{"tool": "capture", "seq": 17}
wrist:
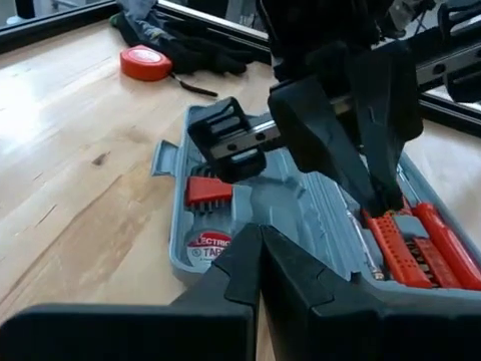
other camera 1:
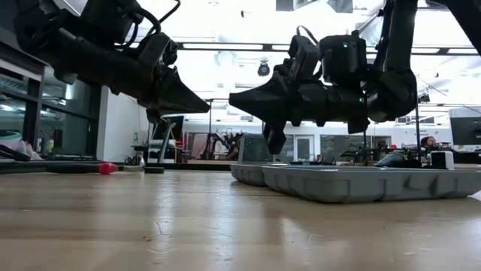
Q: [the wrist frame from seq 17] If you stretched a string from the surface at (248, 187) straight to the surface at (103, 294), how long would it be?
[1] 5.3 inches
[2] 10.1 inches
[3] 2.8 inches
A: [1] 5.3 inches
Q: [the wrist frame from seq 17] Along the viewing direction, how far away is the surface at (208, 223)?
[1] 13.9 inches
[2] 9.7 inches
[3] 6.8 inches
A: [2] 9.7 inches
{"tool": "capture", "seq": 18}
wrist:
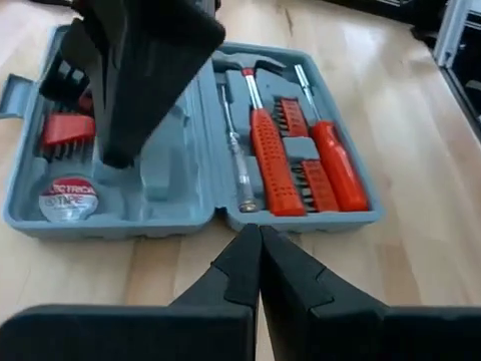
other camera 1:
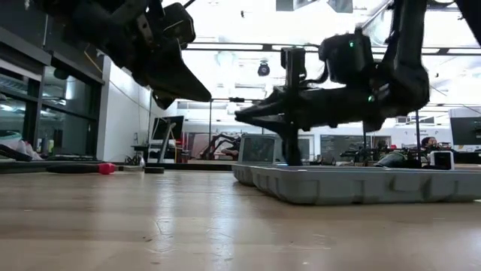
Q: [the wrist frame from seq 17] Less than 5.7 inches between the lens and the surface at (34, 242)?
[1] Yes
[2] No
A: [2] No
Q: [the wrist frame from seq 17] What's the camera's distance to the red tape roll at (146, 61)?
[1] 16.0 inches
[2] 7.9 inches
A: [1] 16.0 inches
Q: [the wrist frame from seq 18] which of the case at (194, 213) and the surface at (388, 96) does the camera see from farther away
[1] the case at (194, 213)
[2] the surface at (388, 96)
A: [2] the surface at (388, 96)
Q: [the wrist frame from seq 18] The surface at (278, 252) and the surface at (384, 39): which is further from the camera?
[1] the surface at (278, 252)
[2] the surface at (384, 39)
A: [2] the surface at (384, 39)
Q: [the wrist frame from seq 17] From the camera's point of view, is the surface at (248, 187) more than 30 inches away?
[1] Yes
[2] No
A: [2] No
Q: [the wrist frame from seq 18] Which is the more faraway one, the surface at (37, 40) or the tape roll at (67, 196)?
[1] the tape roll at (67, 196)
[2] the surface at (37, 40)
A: [2] the surface at (37, 40)
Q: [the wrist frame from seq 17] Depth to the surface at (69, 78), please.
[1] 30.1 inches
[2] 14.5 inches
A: [2] 14.5 inches
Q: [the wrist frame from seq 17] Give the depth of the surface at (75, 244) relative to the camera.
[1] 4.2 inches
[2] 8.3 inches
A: [2] 8.3 inches
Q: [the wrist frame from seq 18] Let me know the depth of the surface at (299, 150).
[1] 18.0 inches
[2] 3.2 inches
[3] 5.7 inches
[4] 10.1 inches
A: [4] 10.1 inches
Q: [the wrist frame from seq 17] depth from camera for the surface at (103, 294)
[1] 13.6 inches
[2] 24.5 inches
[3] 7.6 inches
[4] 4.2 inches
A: [3] 7.6 inches
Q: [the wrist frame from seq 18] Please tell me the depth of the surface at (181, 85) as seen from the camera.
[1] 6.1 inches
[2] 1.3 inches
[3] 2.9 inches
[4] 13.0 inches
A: [1] 6.1 inches
